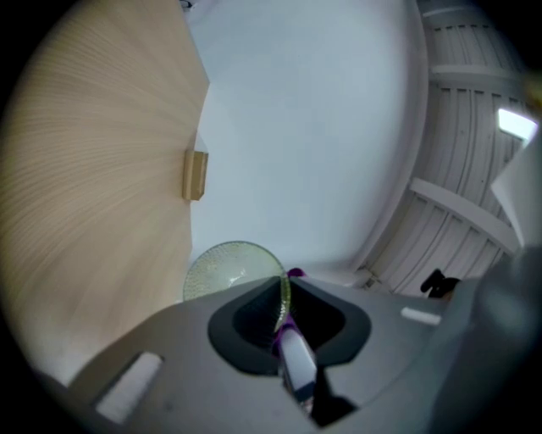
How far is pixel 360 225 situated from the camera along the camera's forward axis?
1159 millimetres

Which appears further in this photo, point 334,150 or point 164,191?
point 334,150

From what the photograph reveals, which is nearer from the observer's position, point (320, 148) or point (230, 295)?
point (230, 295)

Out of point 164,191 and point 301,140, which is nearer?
point 164,191

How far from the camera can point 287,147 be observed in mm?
673

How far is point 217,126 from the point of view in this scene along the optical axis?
0.54 meters

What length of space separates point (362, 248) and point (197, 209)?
1703mm

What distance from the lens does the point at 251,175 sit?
0.70m

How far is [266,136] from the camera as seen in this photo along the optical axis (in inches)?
24.46

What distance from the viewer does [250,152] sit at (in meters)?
0.64

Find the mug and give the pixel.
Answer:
[227,270]

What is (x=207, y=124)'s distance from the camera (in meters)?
0.51

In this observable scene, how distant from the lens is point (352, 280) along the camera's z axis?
1.32 meters

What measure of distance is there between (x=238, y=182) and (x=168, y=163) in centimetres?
38.9

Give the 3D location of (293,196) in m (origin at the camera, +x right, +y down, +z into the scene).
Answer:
(0.114, -0.128, 0.824)

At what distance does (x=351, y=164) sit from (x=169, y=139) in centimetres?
104.3

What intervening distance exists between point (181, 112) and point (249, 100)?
0.36 m

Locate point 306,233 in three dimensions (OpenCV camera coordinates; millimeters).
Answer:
(243, 143, 1005)
